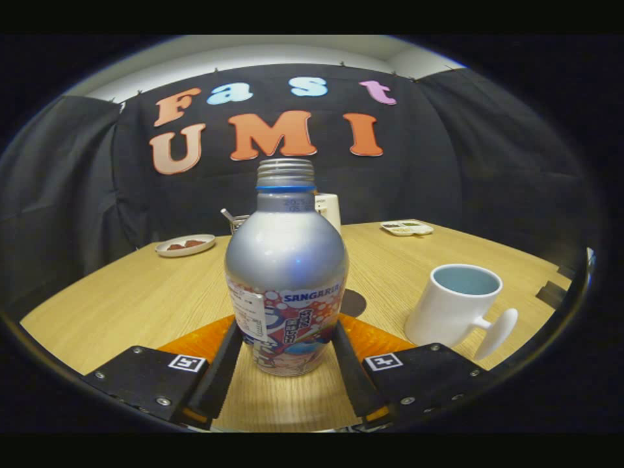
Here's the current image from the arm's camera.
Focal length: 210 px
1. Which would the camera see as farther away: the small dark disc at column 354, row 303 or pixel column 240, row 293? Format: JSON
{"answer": "small dark disc at column 354, row 303"}
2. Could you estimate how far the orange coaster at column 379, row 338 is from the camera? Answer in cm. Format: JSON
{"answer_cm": 10.0}
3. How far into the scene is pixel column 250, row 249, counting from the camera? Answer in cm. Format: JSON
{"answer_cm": 8.8}
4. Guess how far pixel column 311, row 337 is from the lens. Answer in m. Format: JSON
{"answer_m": 0.103}
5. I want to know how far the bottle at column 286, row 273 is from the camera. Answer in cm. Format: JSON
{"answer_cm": 8.5}
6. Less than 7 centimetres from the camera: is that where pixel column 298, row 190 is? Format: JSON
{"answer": false}
